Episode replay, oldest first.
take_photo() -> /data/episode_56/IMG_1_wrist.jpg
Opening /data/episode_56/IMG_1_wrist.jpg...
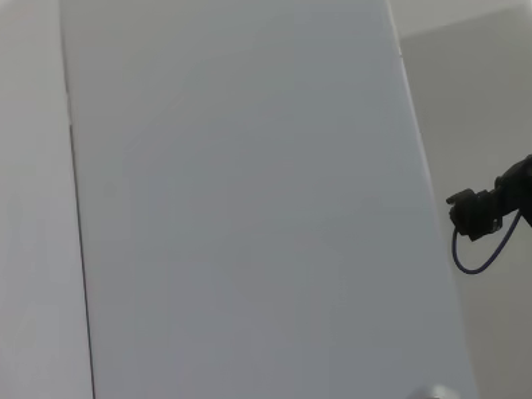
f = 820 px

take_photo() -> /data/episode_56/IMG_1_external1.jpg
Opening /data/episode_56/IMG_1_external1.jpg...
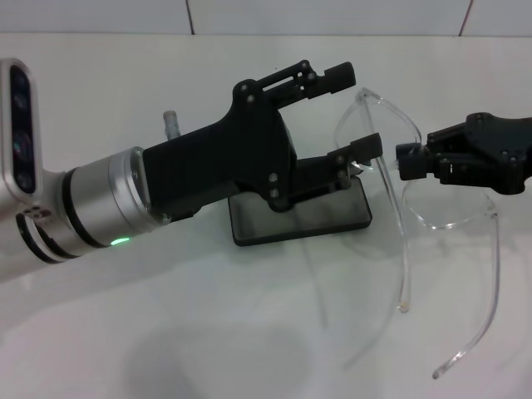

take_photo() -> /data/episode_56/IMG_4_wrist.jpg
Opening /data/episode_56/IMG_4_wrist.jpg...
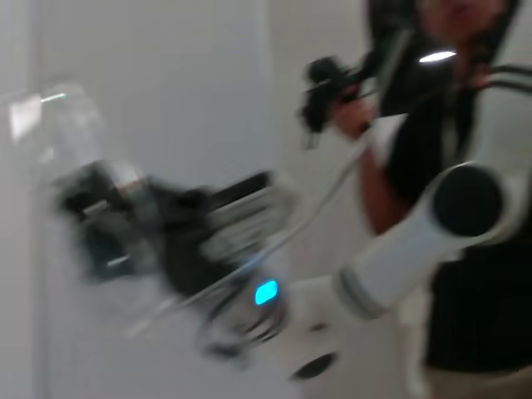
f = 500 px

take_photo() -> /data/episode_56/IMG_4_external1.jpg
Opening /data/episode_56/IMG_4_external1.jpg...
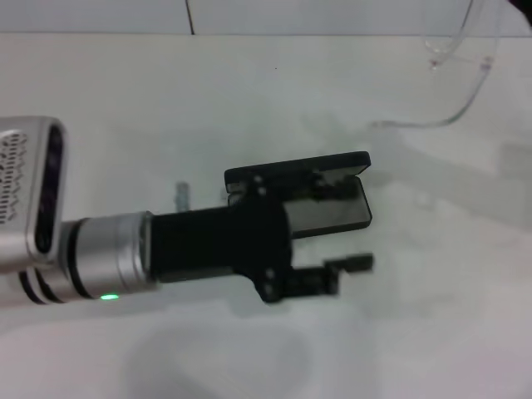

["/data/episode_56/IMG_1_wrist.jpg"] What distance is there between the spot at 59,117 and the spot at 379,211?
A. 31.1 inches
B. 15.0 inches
B
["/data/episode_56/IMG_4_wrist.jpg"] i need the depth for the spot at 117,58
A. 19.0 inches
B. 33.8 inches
B
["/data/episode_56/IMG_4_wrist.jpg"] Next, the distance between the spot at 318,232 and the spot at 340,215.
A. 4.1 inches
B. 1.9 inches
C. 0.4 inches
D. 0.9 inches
A
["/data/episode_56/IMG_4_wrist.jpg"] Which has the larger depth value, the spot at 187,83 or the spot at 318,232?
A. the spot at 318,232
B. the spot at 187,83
A
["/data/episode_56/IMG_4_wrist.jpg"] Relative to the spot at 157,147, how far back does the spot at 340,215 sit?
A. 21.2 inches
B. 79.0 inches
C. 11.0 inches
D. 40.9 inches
D
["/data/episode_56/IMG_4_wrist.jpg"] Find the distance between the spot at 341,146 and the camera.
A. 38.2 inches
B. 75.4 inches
B
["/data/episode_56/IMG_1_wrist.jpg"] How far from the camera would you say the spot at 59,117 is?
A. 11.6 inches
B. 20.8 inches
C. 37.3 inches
C
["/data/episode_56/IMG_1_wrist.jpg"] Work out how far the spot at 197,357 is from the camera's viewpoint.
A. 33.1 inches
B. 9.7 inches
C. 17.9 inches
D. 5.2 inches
A
